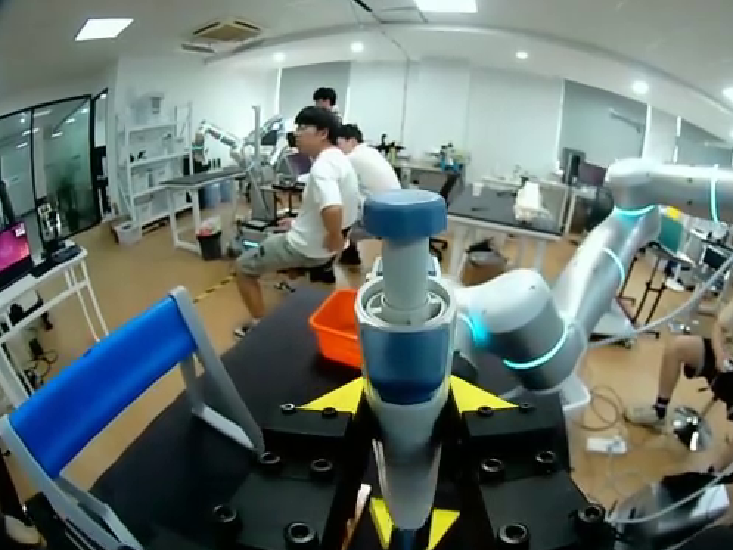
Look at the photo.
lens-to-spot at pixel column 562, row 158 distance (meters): 4.04
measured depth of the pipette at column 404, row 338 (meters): 0.07
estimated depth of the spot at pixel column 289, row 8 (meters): 2.39
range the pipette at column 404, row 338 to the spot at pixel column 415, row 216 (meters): 0.03
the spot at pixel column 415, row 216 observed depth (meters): 0.06
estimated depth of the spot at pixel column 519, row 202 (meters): 1.87
